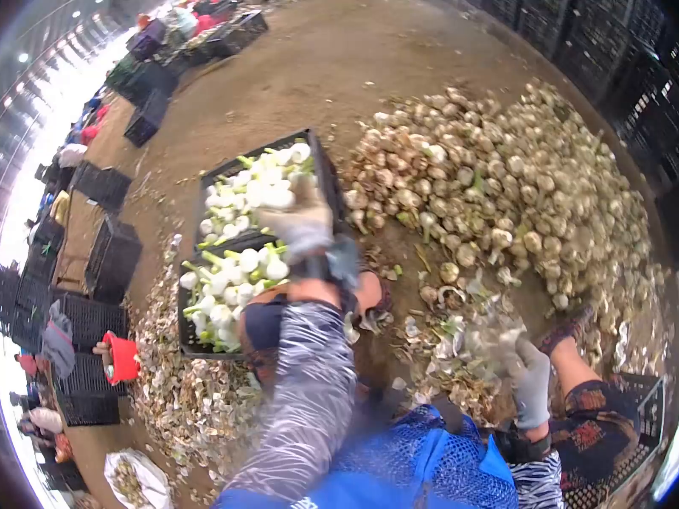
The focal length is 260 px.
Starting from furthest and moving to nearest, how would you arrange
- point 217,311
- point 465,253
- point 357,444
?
point 465,253 > point 217,311 > point 357,444

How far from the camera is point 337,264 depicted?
332 millimetres

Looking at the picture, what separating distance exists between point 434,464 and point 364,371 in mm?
469

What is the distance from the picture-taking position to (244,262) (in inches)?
24.85

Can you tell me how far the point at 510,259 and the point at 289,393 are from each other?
70.9 cm

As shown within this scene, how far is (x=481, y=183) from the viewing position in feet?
2.18

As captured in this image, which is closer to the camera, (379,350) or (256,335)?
(256,335)

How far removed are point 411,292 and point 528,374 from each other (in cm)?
46.9

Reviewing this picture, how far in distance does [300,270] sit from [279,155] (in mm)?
453

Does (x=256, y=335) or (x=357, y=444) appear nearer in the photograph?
(x=357, y=444)

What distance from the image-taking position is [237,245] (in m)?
0.64

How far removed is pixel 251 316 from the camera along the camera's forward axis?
34.4 cm

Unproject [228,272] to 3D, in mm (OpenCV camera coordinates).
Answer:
(-287, 47, 629)

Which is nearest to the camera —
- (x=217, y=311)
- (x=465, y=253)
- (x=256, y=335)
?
(x=256, y=335)

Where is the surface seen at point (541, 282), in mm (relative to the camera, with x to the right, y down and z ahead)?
(580, 81, 581)

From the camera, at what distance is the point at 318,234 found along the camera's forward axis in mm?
362

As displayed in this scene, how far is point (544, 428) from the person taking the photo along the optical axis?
21.7 centimetres

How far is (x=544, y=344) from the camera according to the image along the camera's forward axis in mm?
510

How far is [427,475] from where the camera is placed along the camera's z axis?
20.1 centimetres

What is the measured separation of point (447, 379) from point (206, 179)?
0.98m

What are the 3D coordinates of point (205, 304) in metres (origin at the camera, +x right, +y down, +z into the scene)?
(-0.368, 0.135, 0.641)

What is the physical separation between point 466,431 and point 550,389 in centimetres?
45.6

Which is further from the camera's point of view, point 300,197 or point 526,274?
point 526,274
